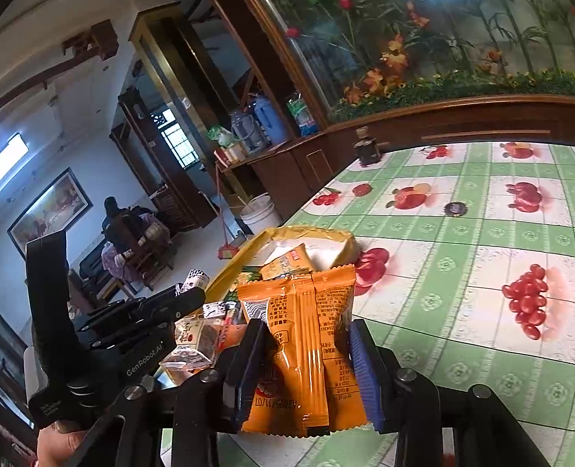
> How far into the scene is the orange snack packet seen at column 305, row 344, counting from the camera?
about 11 cm
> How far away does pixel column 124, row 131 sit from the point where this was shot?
about 385 cm
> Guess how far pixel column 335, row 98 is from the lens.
about 138 cm
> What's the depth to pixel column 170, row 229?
about 430 cm
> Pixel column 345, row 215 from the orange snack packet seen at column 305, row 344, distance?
about 39 cm
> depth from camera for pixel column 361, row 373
about 8 cm
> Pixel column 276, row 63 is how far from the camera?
about 148 cm
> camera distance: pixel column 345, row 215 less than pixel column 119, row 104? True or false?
true
